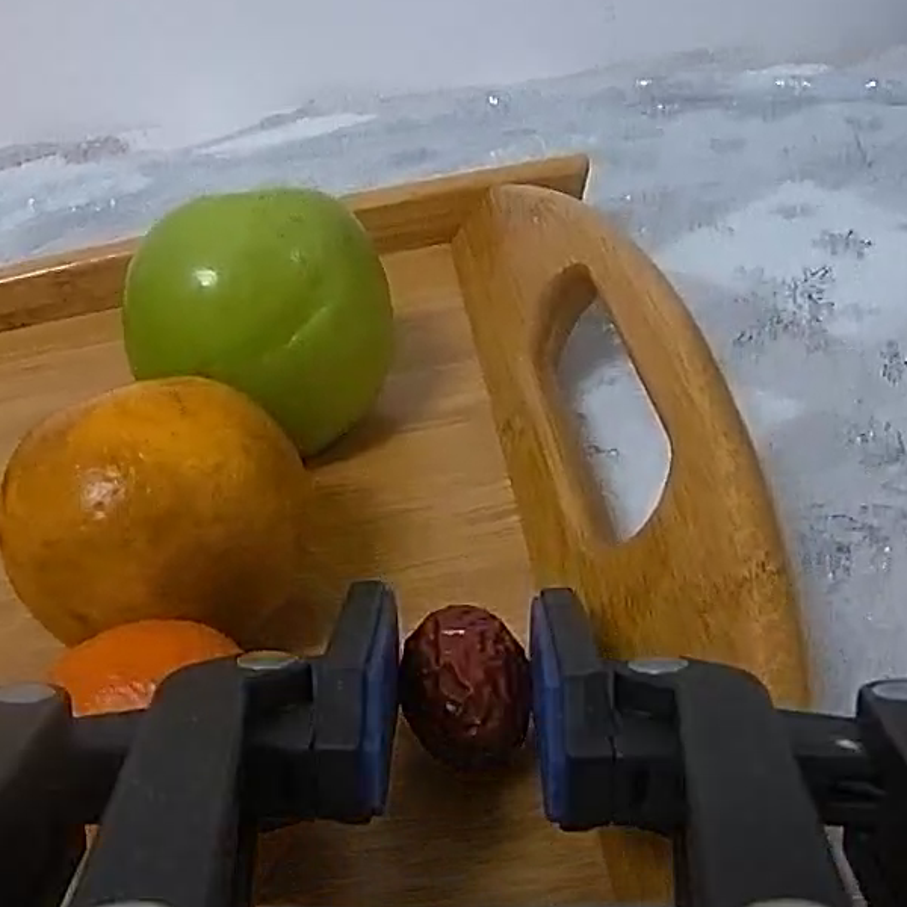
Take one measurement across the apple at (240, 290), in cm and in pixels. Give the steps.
Real size ~ 5.7 cm
Edge pixels: (141, 245), (390, 359)
Apparent size = sqrt((390 - 141)**2 + (359 - 245)**2) = 274 px
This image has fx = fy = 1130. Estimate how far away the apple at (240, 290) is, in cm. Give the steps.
Depth = focal length * real size / apparent size = 1130 * 5.7 / 274 = 23.5 cm
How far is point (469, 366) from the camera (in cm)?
26.2
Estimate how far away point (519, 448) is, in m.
0.225
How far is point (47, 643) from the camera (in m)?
0.197
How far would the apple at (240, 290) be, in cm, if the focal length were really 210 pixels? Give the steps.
Depth = focal length * real size / apparent size = 210 * 5.7 / 274 = 4.4 cm
